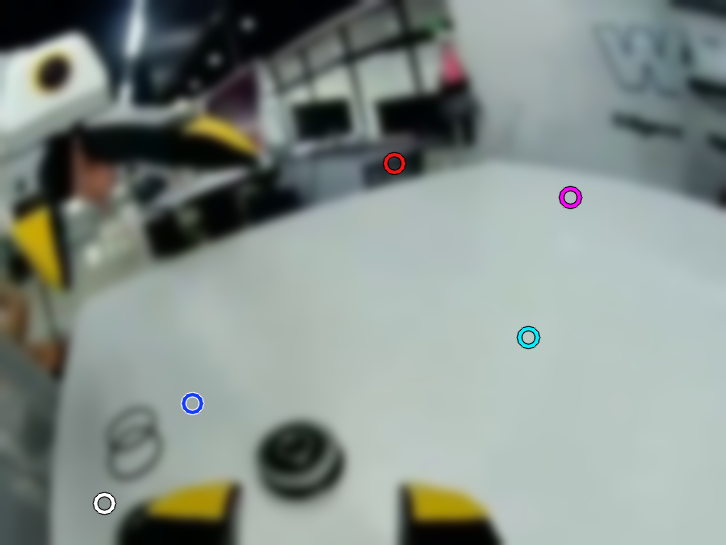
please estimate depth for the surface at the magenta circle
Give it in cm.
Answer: 60
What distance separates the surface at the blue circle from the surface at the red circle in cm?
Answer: 219
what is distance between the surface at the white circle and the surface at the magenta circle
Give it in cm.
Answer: 78
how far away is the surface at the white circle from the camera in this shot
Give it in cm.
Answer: 14
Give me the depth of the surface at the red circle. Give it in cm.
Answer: 223
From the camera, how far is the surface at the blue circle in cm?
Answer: 22
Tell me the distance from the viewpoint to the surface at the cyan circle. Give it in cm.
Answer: 25
